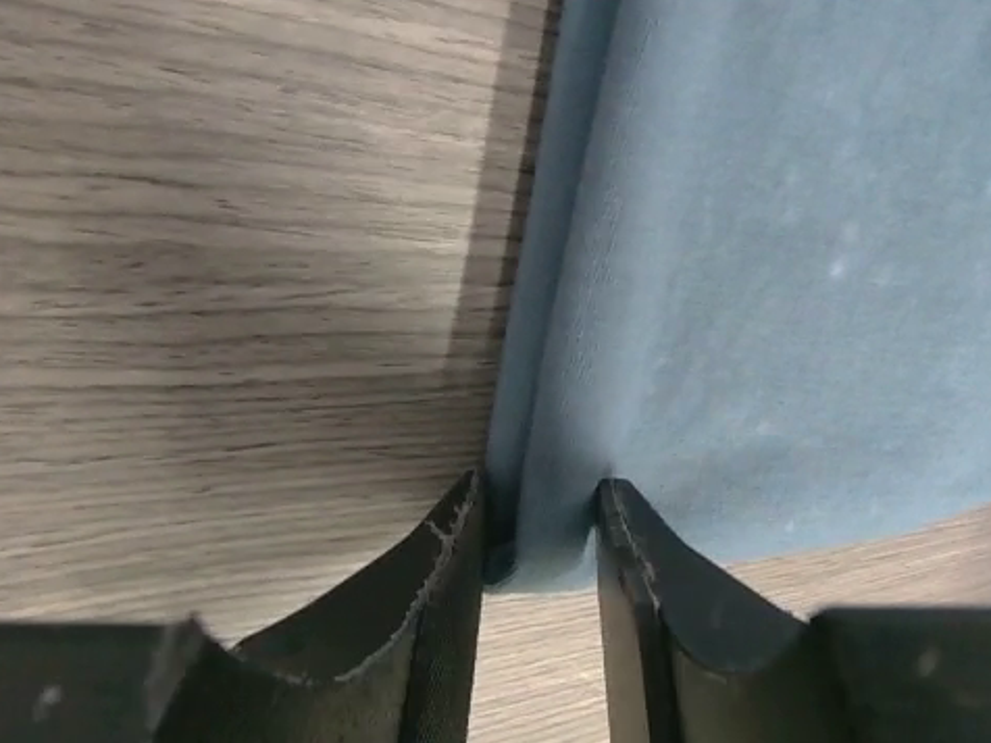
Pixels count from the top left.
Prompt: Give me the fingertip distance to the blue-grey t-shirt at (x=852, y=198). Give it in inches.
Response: 3.4

